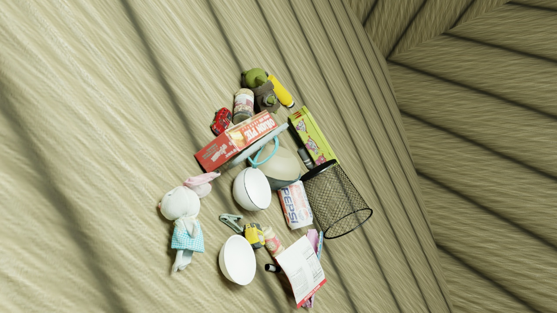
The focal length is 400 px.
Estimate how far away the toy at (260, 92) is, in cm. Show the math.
Edge pixels: (251, 69), (275, 113)
Actual size ≈ 15.4 cm
Size in the image = √((275 − 251)² + (113 − 69)²) = 50 px
Distance = focal length × actual size / size in the image = 400 × 15.4 / 50 = 123.2 cm
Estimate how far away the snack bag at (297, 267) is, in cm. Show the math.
Edge pixels: (304, 235), (299, 307)
Actual size ≈ 18.9 cm
Size in the image = √((304 − 299)² + (307 − 235)²) = 72 px
Distance = focal length × actual size / size in the image = 400 × 18.9 / 72 = 105.0 cm
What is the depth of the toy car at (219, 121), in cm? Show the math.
Edge pixels: (227, 108), (215, 135)
Actual size ≈ 7.7 cm
Size in the image = √((227 − 215)² + (135 − 108)²) = 30 px
Distance = focal length × actual size / size in the image = 400 × 7.7 / 30 = 102.7 cm
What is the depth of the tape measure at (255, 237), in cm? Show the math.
Edge pixels: (250, 223), (257, 249)
Actual size ≈ 6.7 cm
Size in the image = √((257 − 250)² + (249 − 223)²) = 27 px
Distance = focal length × actual size / size in the image = 400 × 6.7 / 27 = 99.3 cm
